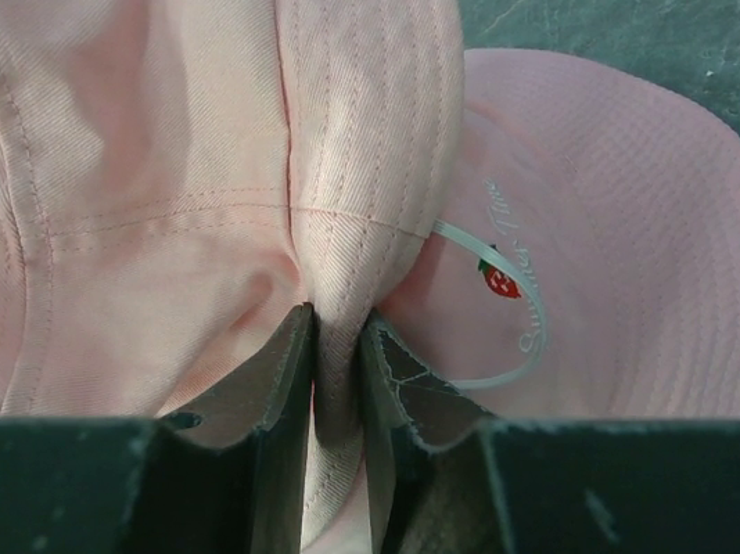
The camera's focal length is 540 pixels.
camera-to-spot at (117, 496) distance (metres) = 0.031
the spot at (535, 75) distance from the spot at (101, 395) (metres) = 0.207
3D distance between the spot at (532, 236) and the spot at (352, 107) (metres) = 0.080
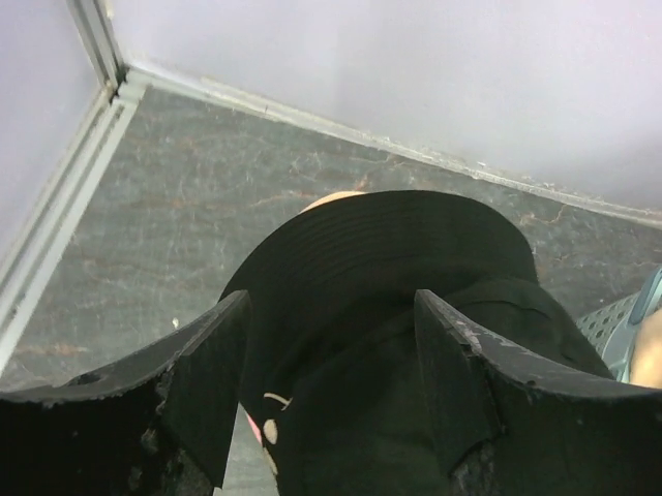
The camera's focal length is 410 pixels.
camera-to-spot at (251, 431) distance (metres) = 0.435
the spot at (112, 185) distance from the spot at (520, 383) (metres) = 0.556
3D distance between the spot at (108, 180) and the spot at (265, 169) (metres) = 0.201
